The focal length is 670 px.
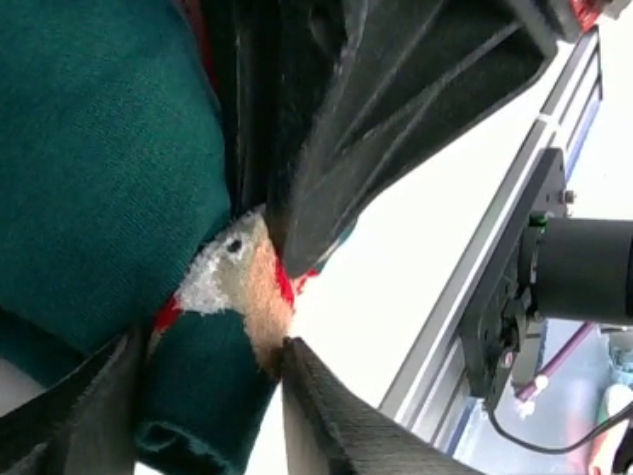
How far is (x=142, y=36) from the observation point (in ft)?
0.462

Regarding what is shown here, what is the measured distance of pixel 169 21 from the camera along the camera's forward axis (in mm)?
150

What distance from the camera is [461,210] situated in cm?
35.6

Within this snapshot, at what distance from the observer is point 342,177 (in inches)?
5.84

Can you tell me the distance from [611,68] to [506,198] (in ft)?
0.993

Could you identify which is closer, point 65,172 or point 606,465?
point 65,172

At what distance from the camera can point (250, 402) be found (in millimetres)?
139

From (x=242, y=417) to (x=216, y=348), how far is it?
0.61 inches

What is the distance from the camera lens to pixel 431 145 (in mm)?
158

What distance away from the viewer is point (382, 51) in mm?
128

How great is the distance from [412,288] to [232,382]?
179 mm

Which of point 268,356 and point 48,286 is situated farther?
point 268,356

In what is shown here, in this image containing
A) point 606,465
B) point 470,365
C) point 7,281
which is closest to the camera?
point 7,281

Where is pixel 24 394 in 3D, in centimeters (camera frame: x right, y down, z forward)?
(-6.1, 3.3, 13.2)

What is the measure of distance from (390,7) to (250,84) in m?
0.034

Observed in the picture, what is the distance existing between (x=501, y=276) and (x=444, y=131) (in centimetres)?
23.6

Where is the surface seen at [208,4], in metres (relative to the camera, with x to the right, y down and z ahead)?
(-0.022, -0.047, 0.134)

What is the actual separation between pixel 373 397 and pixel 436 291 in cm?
7.6

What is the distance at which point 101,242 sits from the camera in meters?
0.132

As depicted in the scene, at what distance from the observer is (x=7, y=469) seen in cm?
7.0

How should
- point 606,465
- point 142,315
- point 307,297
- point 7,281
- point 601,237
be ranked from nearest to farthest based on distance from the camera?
point 7,281, point 142,315, point 307,297, point 601,237, point 606,465

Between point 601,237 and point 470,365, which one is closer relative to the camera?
point 470,365

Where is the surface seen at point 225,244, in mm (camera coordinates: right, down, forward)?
(-21, 2, 150)
